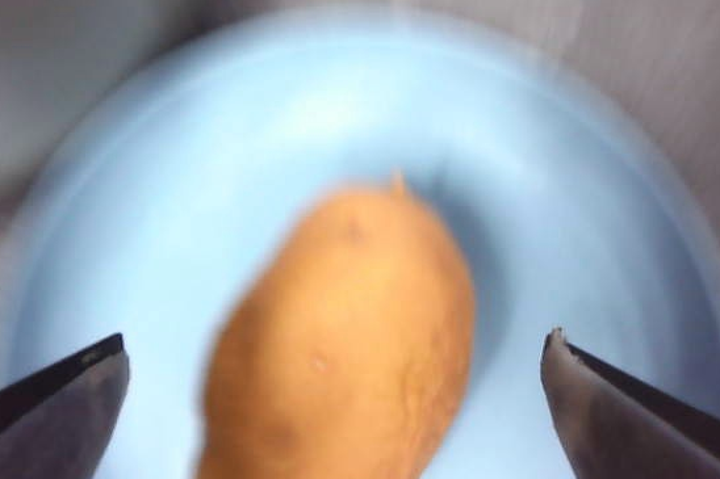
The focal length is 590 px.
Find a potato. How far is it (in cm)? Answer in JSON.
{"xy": [340, 370], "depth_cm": 12.4}
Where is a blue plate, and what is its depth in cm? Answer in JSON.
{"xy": [564, 159], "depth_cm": 17.4}
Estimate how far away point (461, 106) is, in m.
0.181
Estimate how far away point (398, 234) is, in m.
0.136
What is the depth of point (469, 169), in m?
0.183
